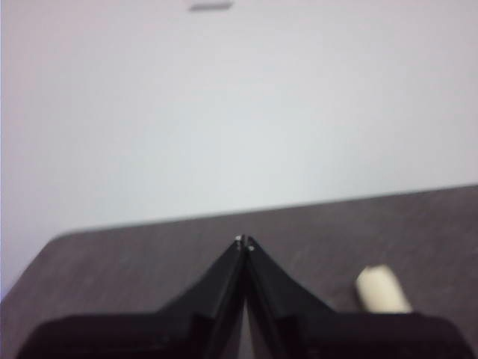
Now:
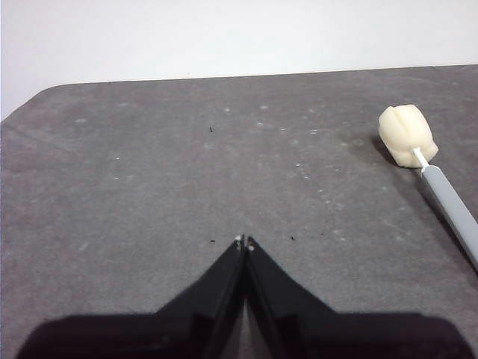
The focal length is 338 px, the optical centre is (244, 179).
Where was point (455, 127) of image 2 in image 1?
[426, 272]
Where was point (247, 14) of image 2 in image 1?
[235, 164]
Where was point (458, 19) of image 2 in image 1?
[417, 154]
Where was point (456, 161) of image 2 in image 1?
hidden
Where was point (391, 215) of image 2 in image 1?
out of view
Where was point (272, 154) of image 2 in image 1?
hidden
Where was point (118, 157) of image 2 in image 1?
hidden
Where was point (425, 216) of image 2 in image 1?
out of view
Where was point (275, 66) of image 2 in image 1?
[262, 202]
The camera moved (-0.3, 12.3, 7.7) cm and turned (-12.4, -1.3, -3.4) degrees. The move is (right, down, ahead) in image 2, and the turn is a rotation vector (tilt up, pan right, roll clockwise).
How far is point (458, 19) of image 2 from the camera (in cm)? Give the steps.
Same point in image 1: (417, 154)
Lens distortion: small
With the camera's turn undone = (417, 154) rotated by (12.4, 1.3, 3.4) degrees = (437, 89)
Disparity in y = 89 - 19 = 70 px
Pixels from centre = 89 - 179 = -90 px
Depth = (focal length * move down - pixels from centre * move ahead) / disparity = (338 * 12.3 - (-90) * 7.7) / 70 = (4157.4 - (-693)) / 70 = 4850.4 / 70 = 69.3 cm
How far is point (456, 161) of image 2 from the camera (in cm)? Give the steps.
Same point in image 1: hidden, so can't triangulate
Estimated depth ≈ 41.7 cm
